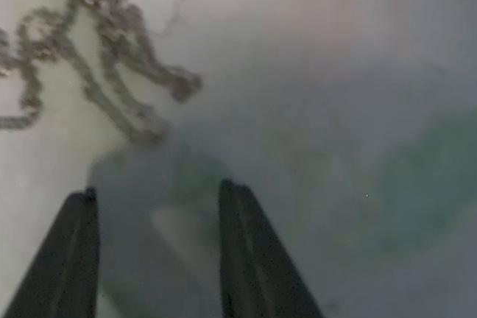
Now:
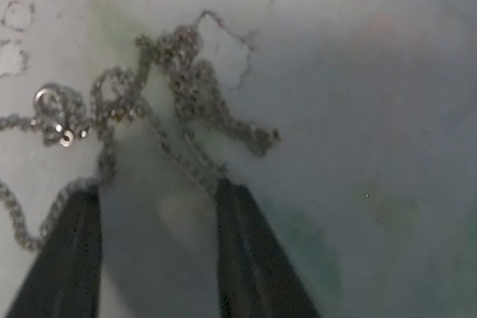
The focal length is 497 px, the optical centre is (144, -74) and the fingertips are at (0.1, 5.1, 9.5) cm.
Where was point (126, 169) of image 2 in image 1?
[48, 109]
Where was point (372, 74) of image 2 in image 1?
[295, 27]
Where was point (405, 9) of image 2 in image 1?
out of view
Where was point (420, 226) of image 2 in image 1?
[330, 176]
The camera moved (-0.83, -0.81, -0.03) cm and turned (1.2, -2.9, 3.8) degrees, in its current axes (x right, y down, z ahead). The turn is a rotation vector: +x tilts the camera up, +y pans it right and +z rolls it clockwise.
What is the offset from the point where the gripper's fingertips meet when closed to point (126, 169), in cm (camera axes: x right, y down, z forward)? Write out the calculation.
Match in image 1: (48, 109)
Lens distortion: small, but non-square pixels can throw off triangulation
Estimated depth ≈ 9.9 cm
Right of the camera ≈ -0.4 cm
Down from the camera ≈ 4.5 cm
Offset = (right, down, depth) − fingertips = (-0.4, 4.5, 9.9) − (0.1, 5.1, 9.5) = (-0.5, -0.6, 0.4) cm
Is that point where the fingertips would close? maybe
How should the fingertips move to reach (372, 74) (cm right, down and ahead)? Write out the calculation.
Match in image 1: (295, 27)
Lens distortion: small
Corrected for the turn = (295, 27) rotated by (-1.2, 2.9, -3.8) degrees = (331, 28)
Disparity in y = 28 − 74 = -46 px
Pixels from centre = 28 − (-74) = 102 px
Depth = (focal length × move down − pixels from centre × move ahead) ÷ disparity = (497 × (-0.81) − 102 × (-0.03)) ÷ (-46) = (-402.57 − (-3.06)) ÷ (-46) = -399.51 ÷ (-46) = 8.7 cm
Right of the camera ≈ 4.0 cm
Down from the camera ≈ 2.4 cm
Offset = (right, down, depth) − fingertips = (4.0, 2.4, 8.7) − (0.1, 5.1, 9.5) = (3.9, -2.7, -0.8) cm
Is that point where the fingertips would close? no
